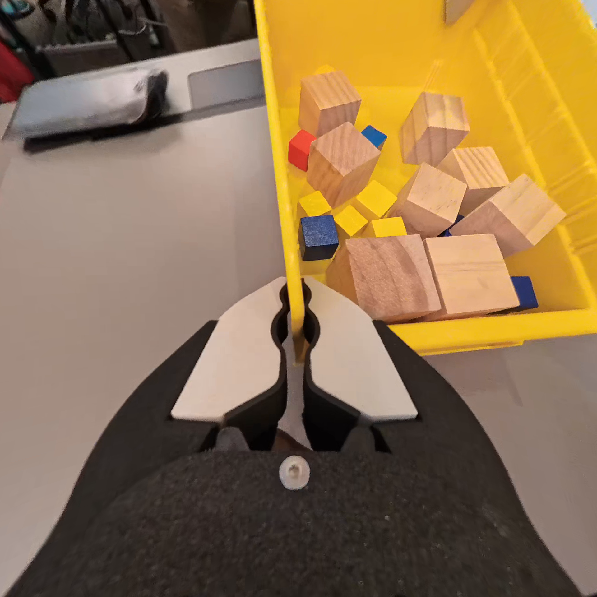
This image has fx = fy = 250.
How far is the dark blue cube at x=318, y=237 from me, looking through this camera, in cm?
I'd estimate 18.0 centimeters.

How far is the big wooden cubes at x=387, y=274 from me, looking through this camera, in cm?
I'd estimate 14.9 centimeters.

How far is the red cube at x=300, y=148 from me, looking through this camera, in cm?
I'd estimate 21.1 centimeters.

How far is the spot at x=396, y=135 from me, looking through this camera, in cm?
I'd estimate 25.1 centimeters.

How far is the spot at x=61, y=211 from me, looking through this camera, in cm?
I'd estimate 31.8 centimeters.

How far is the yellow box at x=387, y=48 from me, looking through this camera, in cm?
I'd estimate 23.8 centimeters.

